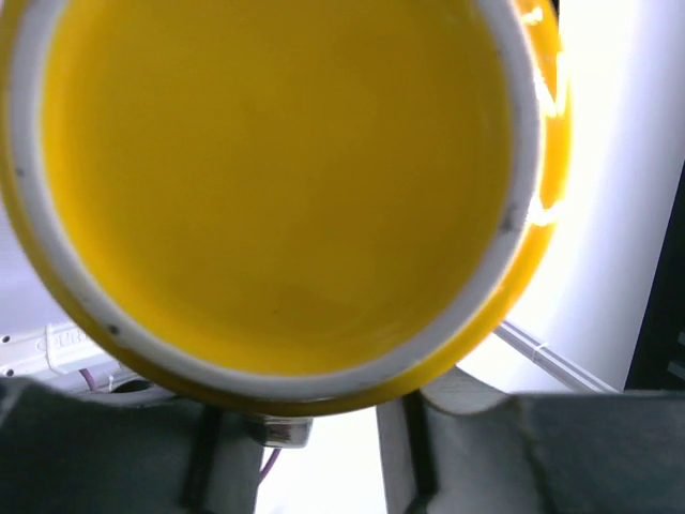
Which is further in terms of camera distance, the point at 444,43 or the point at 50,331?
the point at 50,331

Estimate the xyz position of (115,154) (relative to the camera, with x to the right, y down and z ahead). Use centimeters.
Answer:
(-3.3, -1.5, 6.1)

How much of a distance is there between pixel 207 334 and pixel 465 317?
4.0 centimetres

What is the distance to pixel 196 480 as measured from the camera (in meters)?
0.069

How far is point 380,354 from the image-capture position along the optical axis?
0.207 feet

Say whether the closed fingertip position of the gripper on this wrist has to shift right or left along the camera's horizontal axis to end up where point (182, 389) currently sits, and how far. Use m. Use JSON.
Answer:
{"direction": "left", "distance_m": 0.019}

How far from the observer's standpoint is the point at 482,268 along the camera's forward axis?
6.0 centimetres

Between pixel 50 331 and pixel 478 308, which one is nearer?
pixel 478 308

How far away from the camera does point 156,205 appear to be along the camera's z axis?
6.3 centimetres

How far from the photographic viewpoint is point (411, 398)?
71mm

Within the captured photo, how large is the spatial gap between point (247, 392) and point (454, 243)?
0.039 metres

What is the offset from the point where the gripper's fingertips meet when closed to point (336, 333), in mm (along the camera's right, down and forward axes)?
(5, -6, -84)

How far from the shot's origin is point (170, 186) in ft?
0.206

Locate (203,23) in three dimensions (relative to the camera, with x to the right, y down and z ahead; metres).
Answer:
(-0.019, -0.033, 0.058)

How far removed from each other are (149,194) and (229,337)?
25 mm

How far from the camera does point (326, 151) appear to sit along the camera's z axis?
0.062 metres

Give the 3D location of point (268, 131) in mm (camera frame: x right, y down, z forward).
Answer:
(-11, -19, 62)

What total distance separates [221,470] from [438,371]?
4.9 cm

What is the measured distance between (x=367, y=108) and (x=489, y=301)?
33 mm

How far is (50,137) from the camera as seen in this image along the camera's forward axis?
0.190 feet

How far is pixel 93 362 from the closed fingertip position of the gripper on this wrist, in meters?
0.408

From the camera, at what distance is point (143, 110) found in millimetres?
60

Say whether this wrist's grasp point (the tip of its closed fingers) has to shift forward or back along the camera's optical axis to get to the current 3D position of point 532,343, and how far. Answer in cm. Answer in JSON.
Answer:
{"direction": "forward", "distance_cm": 65.0}

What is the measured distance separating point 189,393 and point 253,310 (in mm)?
16

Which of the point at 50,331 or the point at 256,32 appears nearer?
the point at 256,32
